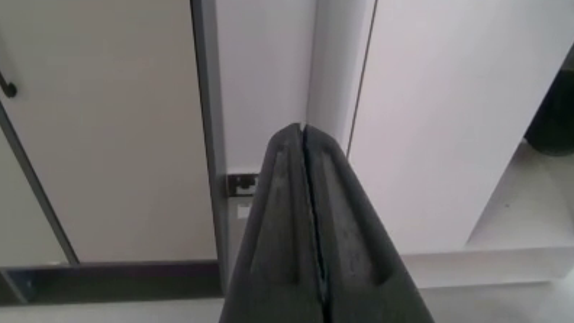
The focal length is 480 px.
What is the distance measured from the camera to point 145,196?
0.65m

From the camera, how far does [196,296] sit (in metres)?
0.87

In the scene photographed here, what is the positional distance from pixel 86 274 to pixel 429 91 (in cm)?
68.9

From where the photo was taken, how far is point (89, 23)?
0.45 m

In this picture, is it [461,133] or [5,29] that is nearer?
[5,29]

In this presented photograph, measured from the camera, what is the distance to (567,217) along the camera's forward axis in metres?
0.89

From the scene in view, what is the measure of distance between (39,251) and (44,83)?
0.34 meters

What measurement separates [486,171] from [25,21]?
608mm

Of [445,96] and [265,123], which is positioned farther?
[265,123]

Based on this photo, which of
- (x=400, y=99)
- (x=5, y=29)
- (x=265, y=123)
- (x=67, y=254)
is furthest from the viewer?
(x=265, y=123)

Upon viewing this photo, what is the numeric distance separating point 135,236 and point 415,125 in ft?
1.43

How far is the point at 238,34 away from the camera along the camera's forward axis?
2.593ft

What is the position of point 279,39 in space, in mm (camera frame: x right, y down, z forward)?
(-16, -205, 804)

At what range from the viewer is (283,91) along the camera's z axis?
2.901 ft

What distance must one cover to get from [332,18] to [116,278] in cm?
61.0

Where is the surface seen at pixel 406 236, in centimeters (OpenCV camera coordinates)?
(19.4, 12.4, 79.6)

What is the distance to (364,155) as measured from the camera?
635 millimetres

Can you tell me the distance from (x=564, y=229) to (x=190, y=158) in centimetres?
69.2

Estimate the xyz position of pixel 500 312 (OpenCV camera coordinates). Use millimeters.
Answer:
(402, 285, 921)

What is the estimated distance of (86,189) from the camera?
0.62m

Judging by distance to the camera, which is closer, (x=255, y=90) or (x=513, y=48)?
(x=513, y=48)

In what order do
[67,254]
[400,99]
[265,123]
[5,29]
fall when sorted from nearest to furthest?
[5,29] < [400,99] < [67,254] < [265,123]

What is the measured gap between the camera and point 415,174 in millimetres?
679
